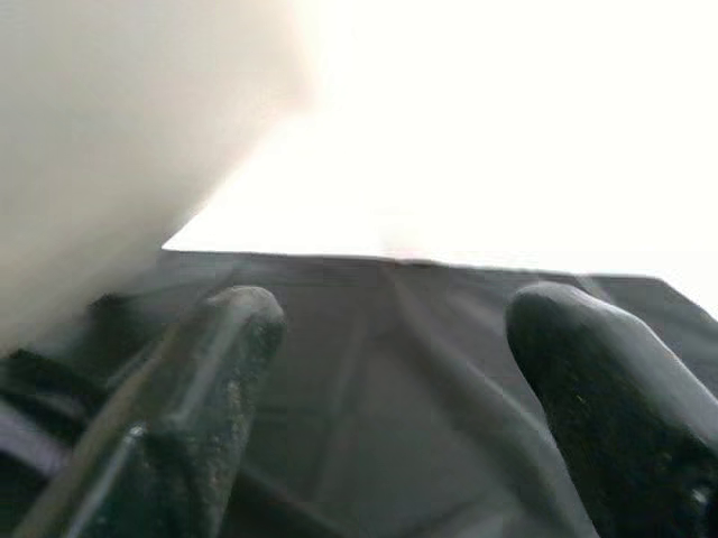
Depth reading at the spot at (252,348)? I need it in cm.
8.1

The spot at (194,399): less than 4 centimeters from camera? Reply YES or NO.
NO

So how far away from us is the spot at (571,407) in this picture? I need it in cm.
7.5

Find out if the spot at (589,400) is farther than 14 centimeters from the camera
Reply YES or NO.
NO

what depth is the spot at (574,313) at
I need it in cm.
7.8

Now find how far the spot at (656,494) is from the spot at (571,407). I need it in cm.
1.8

